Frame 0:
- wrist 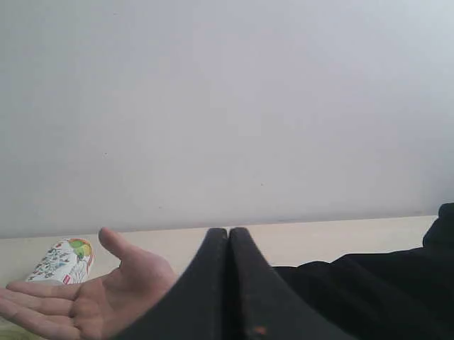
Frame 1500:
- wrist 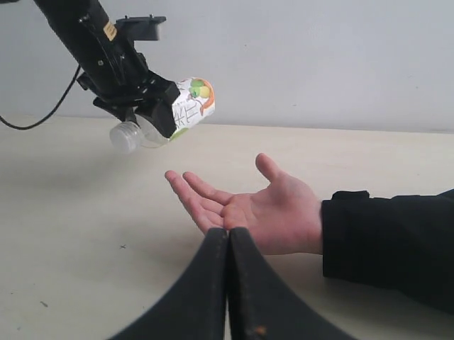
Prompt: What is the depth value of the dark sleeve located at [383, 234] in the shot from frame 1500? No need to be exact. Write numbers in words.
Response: Twenty-nine centimetres.

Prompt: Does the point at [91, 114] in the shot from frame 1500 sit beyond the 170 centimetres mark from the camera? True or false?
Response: False.

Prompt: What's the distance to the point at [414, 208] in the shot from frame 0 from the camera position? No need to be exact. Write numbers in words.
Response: Seventy-three centimetres.

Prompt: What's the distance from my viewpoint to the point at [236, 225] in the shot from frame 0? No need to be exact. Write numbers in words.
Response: Seventy-two centimetres.

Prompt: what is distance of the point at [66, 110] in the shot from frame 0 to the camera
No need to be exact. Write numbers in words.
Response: Sixty-five centimetres.

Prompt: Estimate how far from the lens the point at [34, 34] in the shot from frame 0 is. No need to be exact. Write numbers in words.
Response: Sixty-one centimetres.

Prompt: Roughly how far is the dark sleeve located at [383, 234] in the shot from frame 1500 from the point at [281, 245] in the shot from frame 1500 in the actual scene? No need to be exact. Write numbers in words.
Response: Nine centimetres.

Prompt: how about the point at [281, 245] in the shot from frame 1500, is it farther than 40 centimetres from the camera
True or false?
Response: False.

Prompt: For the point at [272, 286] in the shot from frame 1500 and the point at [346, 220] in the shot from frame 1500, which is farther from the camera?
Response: The point at [346, 220] in the shot from frame 1500.

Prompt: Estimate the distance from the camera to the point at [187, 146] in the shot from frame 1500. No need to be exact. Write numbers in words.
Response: Sixty-nine centimetres.

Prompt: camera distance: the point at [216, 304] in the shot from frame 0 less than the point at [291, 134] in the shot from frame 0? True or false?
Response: True.

